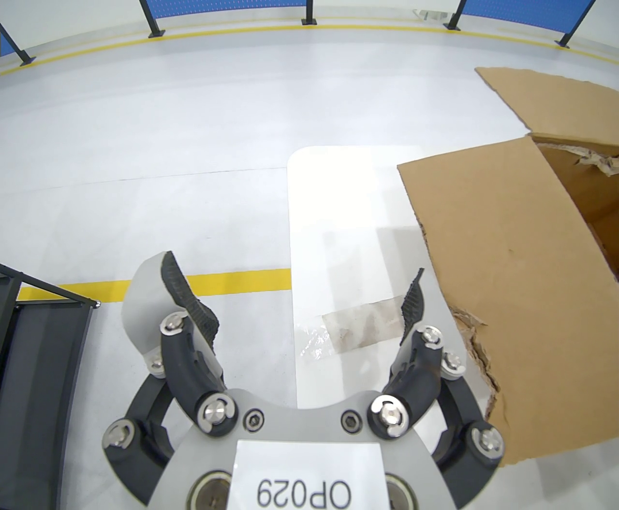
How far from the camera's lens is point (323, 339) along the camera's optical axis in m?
0.27

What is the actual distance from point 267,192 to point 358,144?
2.096 ft

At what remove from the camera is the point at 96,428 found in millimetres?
754

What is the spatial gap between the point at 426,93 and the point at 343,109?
681 millimetres

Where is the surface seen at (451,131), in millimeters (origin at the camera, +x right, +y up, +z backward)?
(969, 836, -1424)

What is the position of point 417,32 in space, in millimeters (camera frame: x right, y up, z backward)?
(1119, 2209, -2047)

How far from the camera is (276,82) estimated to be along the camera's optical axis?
1611 mm

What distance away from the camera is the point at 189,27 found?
6.612 ft

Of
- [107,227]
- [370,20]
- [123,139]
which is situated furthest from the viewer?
[370,20]

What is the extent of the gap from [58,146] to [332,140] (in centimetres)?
172.3

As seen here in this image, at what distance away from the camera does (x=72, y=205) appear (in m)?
1.14

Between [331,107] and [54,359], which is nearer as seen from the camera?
[54,359]

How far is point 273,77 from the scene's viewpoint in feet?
5.40

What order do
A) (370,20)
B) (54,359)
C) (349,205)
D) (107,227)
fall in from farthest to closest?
(370,20) > (107,227) > (54,359) > (349,205)

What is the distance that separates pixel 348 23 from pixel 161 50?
1.73m

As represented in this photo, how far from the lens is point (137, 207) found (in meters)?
1.14

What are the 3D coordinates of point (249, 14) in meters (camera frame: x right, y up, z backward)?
(-0.481, 2.341, -2.020)

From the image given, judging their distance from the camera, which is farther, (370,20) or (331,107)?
(370,20)

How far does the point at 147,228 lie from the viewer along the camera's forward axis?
1.08 meters

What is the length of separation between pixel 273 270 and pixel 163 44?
2413mm

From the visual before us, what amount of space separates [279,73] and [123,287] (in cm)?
177.7

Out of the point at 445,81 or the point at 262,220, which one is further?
the point at 445,81

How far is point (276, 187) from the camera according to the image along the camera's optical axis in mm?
1201
